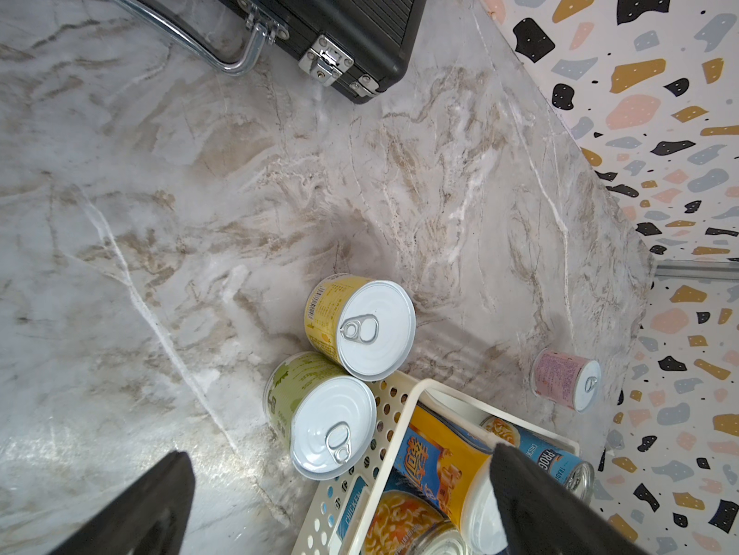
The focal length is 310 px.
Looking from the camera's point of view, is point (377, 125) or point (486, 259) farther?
point (486, 259)

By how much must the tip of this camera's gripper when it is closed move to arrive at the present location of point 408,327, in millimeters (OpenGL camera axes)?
(39, 14, -166)

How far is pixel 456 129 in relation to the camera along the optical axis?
355 millimetres

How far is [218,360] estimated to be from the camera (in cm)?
23.1

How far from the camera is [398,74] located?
0.232m

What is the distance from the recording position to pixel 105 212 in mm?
184

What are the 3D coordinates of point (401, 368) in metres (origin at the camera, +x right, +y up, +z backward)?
(0.034, -0.095, -0.344)

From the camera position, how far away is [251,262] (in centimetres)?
24.0

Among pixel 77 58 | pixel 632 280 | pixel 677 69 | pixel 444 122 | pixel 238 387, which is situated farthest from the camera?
pixel 632 280

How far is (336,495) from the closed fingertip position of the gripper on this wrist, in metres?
0.216

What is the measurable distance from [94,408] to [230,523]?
14.5cm

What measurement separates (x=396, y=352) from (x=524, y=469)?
0.570 ft

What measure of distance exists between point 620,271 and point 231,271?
717 mm

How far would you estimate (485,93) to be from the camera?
376 mm

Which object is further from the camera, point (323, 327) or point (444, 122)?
point (444, 122)

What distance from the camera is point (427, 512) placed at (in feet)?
0.783

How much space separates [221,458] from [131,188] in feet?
0.660

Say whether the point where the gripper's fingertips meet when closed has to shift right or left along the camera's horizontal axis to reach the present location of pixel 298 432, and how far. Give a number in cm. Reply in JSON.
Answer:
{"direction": "left", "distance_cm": 4.2}

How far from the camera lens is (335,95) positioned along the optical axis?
268 millimetres

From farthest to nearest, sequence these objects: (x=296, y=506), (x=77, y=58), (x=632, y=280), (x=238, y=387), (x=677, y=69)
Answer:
1. (x=632, y=280)
2. (x=677, y=69)
3. (x=296, y=506)
4. (x=238, y=387)
5. (x=77, y=58)

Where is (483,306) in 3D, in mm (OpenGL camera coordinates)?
(145, -36, -415)

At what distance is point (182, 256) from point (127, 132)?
7.9cm

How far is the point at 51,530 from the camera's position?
180mm

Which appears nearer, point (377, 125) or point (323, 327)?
point (323, 327)

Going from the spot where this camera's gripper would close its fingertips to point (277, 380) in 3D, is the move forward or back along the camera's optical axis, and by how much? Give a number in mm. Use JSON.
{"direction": "forward", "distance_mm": 153}

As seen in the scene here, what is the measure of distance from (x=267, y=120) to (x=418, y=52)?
0.173 m

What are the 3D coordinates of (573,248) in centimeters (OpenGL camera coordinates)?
(32.4, 4.1, -53.2)
